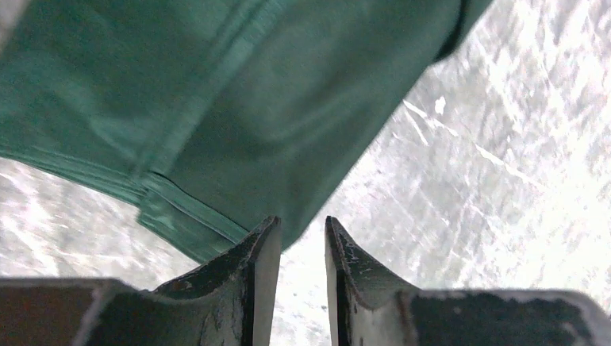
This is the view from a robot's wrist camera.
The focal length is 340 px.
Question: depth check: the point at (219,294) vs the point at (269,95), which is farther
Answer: The point at (269,95).

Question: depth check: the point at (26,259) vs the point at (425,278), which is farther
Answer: The point at (425,278).

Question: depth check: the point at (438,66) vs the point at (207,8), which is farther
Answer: The point at (438,66).

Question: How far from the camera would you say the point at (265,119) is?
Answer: 17.6 cm.

